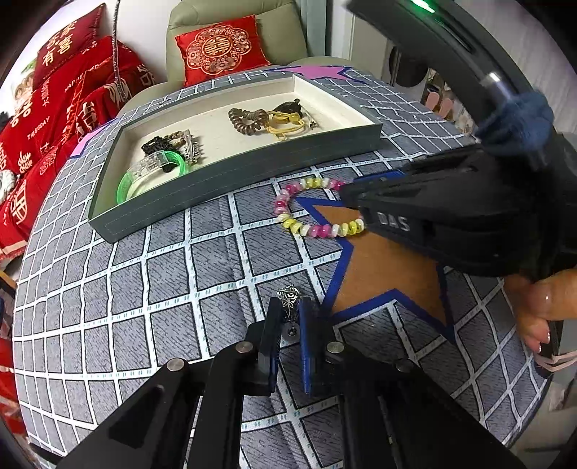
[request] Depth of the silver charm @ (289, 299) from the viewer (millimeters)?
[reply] Depth: 125 mm.
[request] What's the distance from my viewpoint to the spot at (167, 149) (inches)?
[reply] It's roughly 8.1 in from the lens.
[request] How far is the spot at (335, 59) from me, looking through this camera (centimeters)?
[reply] Somewhere near 67.7 cm.
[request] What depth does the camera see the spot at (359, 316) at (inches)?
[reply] The depth is 5.0 in.
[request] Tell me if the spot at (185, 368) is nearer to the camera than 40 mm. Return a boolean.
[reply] False
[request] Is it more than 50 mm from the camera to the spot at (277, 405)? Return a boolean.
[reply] True
